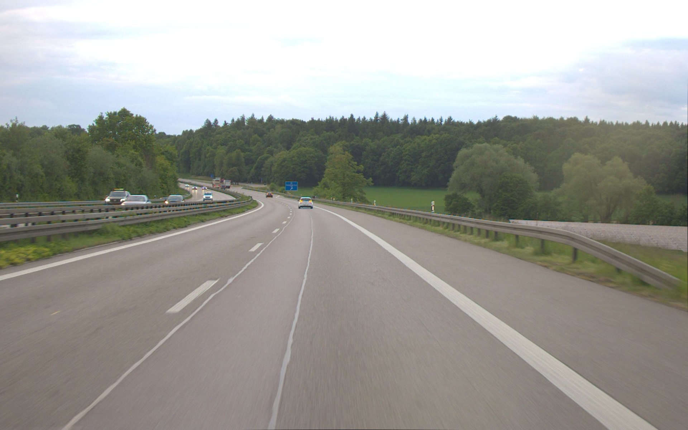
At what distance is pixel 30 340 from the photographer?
1269 cm

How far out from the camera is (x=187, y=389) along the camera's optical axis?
9658mm

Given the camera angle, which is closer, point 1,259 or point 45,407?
point 45,407

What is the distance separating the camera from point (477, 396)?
9310 mm

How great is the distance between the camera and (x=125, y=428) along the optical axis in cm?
798

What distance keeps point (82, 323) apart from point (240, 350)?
3.12m

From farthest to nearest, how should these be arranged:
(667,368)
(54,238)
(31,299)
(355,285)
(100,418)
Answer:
(54,238), (355,285), (31,299), (667,368), (100,418)

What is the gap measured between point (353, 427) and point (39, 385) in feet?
9.91

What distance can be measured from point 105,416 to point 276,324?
19.5 feet

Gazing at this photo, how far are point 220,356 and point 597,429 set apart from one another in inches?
175

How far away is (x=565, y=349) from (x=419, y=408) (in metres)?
3.81

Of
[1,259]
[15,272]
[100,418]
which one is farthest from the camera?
[1,259]

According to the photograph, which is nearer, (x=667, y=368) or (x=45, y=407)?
(x=45, y=407)

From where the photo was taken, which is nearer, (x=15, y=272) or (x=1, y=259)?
(x=15, y=272)

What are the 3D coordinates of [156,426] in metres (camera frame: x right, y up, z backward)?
(-1.20, -1.39, -7.96)

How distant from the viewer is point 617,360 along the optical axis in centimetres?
1137

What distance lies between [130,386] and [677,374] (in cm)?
466

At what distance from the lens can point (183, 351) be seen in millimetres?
11805

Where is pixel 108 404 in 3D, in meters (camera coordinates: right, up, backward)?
(-1.69, -1.39, -8.87)

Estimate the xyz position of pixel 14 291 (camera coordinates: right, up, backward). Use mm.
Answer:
(-4988, -1218, -18747)

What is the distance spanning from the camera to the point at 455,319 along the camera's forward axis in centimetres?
1511

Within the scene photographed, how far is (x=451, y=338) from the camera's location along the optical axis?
42.7 ft

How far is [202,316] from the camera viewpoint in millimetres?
15211
